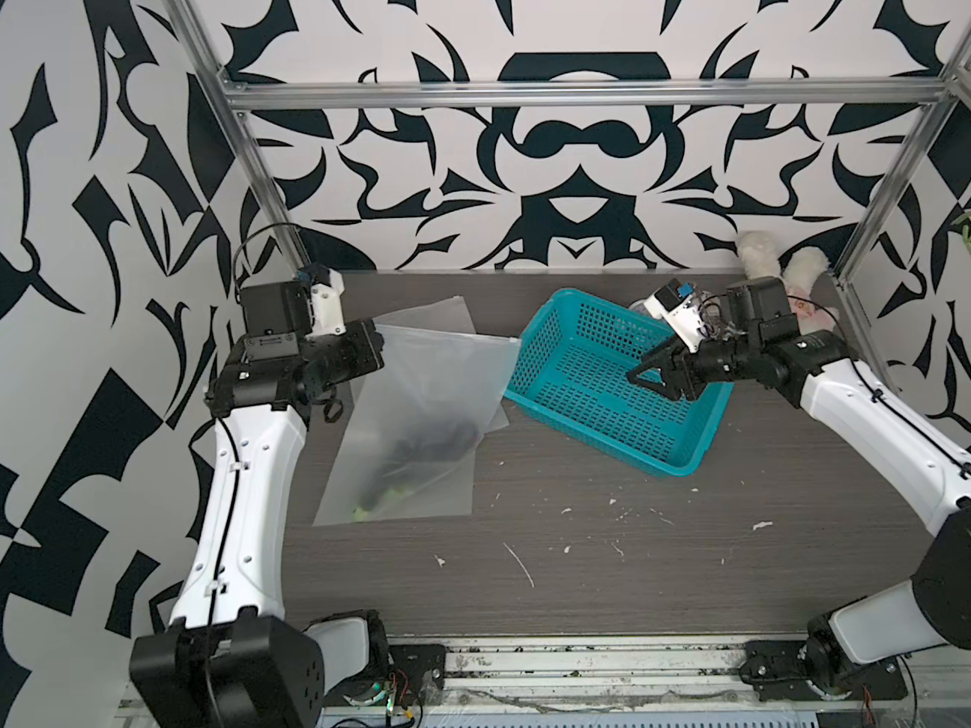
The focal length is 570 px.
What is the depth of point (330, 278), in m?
0.704
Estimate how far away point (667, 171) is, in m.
1.086
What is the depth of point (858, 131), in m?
1.015
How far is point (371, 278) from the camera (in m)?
1.234
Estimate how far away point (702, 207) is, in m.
1.160
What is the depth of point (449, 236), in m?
1.189
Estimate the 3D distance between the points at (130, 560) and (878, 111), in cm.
117.0
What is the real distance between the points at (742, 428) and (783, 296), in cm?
40.4
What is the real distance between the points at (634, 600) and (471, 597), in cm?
23.5
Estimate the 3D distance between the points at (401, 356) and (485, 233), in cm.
44.5
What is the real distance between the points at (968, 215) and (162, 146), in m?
1.234
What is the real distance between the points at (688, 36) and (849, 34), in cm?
25.5
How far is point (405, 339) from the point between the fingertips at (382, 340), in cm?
3.2
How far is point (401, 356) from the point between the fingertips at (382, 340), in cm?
4.8
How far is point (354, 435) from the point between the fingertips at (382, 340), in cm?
14.4
